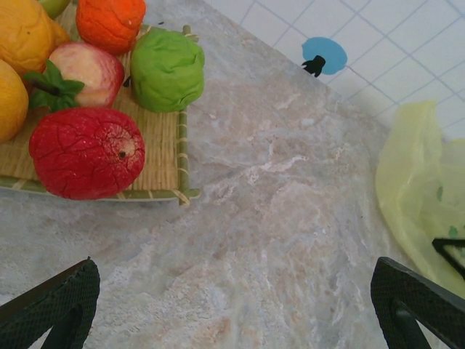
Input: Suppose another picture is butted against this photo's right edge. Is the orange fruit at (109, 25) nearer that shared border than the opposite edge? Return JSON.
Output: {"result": "no"}
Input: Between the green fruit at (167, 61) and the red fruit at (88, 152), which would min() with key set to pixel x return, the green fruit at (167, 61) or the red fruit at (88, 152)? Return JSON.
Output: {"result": "the red fruit"}
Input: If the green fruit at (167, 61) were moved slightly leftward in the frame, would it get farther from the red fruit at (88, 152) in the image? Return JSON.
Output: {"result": "no"}
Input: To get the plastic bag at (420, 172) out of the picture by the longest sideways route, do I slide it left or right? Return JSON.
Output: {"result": "left"}
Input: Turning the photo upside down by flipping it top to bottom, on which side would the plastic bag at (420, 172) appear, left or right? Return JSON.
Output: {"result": "right"}
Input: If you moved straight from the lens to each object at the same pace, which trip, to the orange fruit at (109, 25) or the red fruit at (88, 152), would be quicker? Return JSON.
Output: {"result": "the red fruit"}
